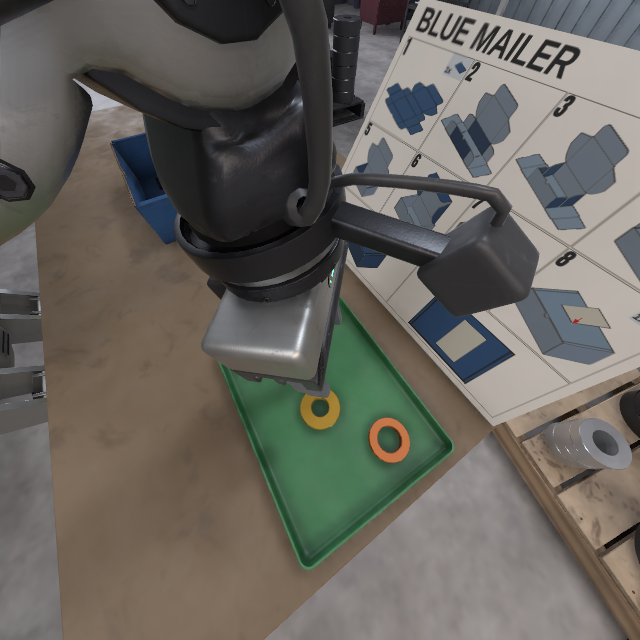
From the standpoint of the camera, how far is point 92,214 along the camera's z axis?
481 mm

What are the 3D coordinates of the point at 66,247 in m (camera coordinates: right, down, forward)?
(-0.476, -0.136, 0.435)

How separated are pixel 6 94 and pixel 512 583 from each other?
138.6 cm

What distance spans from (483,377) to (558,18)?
243.94 inches

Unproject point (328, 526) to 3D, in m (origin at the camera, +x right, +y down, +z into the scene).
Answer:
(0.009, 0.215, 0.241)

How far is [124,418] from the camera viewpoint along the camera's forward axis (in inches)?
11.54

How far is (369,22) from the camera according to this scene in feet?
13.011

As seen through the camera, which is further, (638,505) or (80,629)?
(638,505)

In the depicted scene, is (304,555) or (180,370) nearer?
(304,555)

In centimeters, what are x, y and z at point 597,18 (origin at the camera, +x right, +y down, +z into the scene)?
(365.6, -397.2, 305.4)

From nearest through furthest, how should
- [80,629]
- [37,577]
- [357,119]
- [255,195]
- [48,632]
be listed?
[255,195]
[80,629]
[48,632]
[37,577]
[357,119]

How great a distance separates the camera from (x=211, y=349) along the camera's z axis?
96 mm

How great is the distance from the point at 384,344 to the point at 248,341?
282 millimetres

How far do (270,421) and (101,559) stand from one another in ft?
0.657

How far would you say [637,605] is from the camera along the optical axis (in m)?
0.677

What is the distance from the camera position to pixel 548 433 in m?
0.881

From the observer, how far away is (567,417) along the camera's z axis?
1.002m

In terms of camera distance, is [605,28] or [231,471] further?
[605,28]

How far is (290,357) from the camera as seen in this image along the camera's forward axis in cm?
8.7

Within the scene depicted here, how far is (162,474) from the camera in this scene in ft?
0.869

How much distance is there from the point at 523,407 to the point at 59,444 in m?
0.546

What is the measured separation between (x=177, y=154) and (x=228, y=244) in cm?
2.6

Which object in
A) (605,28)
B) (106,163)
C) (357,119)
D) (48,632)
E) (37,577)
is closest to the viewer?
(106,163)
